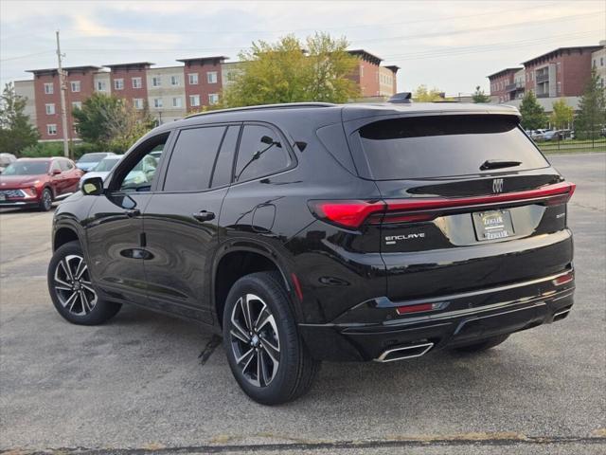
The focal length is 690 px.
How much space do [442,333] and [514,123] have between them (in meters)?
1.55

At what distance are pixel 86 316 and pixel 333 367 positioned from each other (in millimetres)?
2587

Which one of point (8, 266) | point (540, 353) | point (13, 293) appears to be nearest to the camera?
point (540, 353)

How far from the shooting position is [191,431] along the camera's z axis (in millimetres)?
3830

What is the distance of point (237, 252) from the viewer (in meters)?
4.32

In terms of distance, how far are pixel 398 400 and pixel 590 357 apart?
1.60 meters

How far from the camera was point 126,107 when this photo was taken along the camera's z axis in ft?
256

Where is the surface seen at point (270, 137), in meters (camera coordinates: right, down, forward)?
(-0.20, -0.55, 4.29)

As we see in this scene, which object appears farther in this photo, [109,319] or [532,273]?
[109,319]

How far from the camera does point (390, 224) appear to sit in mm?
3570

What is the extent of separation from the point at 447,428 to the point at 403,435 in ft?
0.83

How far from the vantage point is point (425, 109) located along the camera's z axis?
4012 mm

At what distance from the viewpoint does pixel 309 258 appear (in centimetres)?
371

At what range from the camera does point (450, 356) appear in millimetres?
5016

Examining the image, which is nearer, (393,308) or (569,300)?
(393,308)

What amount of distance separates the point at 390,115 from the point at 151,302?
2.46 m

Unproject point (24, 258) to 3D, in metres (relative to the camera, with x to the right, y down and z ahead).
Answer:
(-4.31, 0.48, 10.72)

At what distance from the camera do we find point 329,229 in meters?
3.63

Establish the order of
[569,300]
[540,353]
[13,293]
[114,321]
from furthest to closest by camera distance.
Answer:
[13,293] > [114,321] > [540,353] > [569,300]

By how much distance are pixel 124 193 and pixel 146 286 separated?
2.64 ft

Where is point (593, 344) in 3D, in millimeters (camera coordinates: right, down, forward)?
(2171, 875, 5191)

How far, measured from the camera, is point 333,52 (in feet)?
187

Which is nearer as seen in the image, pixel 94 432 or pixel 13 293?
pixel 94 432
